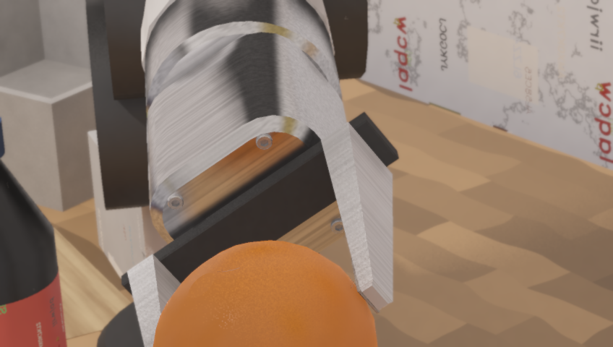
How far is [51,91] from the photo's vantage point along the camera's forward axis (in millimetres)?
1282

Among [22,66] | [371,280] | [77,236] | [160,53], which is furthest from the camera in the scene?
[22,66]

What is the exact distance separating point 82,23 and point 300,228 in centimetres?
67.5

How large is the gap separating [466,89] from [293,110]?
628 millimetres

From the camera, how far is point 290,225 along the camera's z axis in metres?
0.647

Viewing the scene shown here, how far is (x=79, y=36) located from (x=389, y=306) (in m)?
0.403

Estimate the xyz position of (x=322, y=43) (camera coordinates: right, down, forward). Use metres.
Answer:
(0.005, -0.044, 0.707)

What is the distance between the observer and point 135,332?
89.4 cm

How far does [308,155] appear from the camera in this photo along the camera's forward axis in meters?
0.638

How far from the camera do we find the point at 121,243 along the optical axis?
1.012 meters

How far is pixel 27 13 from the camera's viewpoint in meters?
1.320

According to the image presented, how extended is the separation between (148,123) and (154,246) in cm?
17.5

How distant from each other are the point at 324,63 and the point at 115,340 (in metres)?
0.233

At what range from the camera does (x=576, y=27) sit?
1.172 metres

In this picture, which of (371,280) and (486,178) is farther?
(486,178)

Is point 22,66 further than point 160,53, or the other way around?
point 22,66

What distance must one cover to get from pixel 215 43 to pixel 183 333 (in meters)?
0.157

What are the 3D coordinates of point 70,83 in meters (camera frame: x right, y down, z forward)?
(-0.145, -0.055, 1.294)

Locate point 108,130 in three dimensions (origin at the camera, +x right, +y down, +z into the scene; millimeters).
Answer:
(-76, -17, 809)

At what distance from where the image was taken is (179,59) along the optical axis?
693 mm

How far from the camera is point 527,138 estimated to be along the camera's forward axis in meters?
1.232

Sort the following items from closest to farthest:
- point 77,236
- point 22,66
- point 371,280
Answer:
1. point 371,280
2. point 77,236
3. point 22,66

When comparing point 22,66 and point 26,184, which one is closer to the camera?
point 26,184
